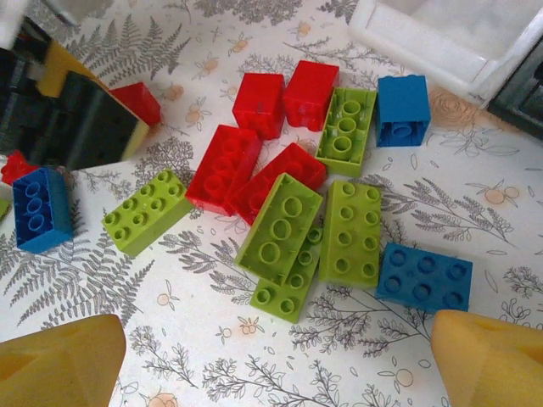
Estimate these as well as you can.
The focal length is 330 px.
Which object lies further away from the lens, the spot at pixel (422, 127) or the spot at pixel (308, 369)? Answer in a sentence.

My answer is the spot at pixel (422, 127).

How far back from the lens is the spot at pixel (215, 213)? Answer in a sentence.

The depth is 250 mm.

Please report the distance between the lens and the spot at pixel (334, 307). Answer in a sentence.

I'd say 208 mm.

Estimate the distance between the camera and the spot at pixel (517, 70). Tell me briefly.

About 197 mm.

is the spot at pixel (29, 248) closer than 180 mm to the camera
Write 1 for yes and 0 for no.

0

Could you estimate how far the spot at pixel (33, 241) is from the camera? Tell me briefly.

244 mm, roughly.

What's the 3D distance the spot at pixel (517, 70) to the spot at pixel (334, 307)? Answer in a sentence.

The distance is about 182 mm.

